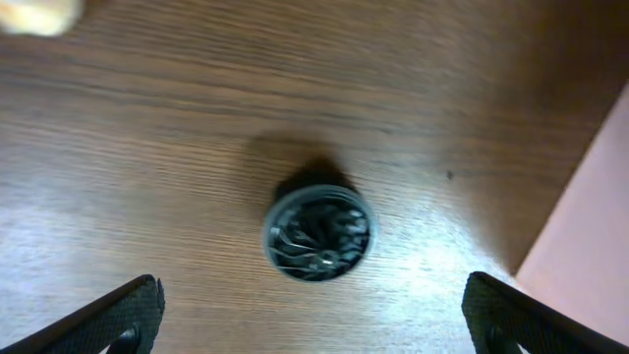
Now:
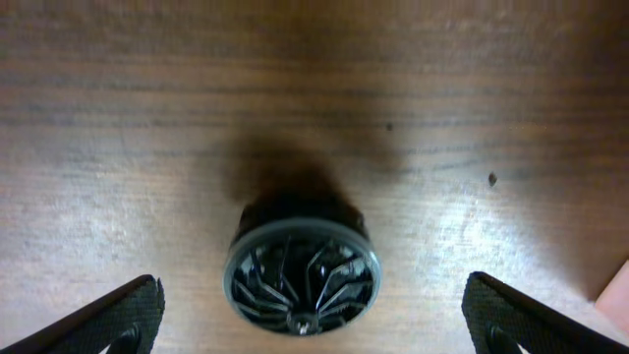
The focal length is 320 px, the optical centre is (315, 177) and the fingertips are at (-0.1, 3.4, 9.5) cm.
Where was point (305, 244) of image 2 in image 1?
[328, 204]
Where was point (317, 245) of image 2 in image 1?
[337, 204]
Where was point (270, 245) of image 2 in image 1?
[303, 205]
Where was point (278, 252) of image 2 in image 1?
[311, 208]
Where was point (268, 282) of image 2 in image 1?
[303, 230]
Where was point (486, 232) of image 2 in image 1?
[445, 215]
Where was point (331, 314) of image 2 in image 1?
[344, 259]
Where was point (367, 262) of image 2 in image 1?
[368, 221]
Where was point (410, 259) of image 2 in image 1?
[391, 233]
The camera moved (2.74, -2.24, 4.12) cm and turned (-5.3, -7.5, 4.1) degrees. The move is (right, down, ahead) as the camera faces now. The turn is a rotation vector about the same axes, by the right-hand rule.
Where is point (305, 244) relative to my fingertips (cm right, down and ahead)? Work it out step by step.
Match in image 1: (328, 204)
Lens distortion: small
Without the rotation = (328, 204) rotated by (5.3, 7.5, -4.1) degrees = (371, 172)
Parallax in y = 172 - 244 = -72 px
Pixels from centre = 172 - 177 = -5 px
Depth = (focal length * move down - pixels from centre * move ahead) / parallax = (320 * (-2.24) - (-5) * 4.12) / (-72) = (-716.8 - (-20.6)) / (-72) = -696.2 / (-72) = 9.7 cm
Right of the camera = (x - centre x) * depth / focal length = (305 - 315) * 9.7 / 320 = -0.3 cm
Down from the camera = (y - centre y) * depth / focal length = (244 - 177) * 9.7 / 320 = 2.0 cm
Offset = (right, down, depth) - fingertips = (-0.3, 2.0, 9.7) - (-0.1, 3.4, 9.5) = (-0.2, -1.4, 0.2) cm
Would the fingertips close on that exact spot? maybe
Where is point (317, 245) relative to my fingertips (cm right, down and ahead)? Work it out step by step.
Match in image 1: (337, 204)
Lens distortion: small
Without the rotation = (337, 204) rotated by (5.3, 7.5, -4.1) degrees = (380, 171)
Parallax in y = 171 - 245 = -74 px
Pixels from centre = 171 - 177 = -6 px
Depth = (focal length * move down - pixels from centre * move ahead) / parallax = (320 * (-2.24) - (-6) * 4.12) / (-74) = (-716.8 - (-24.72)) / (-74) = -692.08 / (-74) = 9.4 cm
Right of the camera = (x - centre x) * depth / focal length = (317 - 315) * 9.4 / 320 = 0.1 cm
Down from the camera = (y - centre y) * depth / focal length = (245 - 177) * 9.4 / 320 = 2.0 cm
Offset = (right, down, depth) - fingertips = (0.1, 2.0, 9.4) - (-0.1, 3.4, 9.5) = (0.2, -1.4, -0.1) cm
Would the fingertips close on that exact spot? maybe
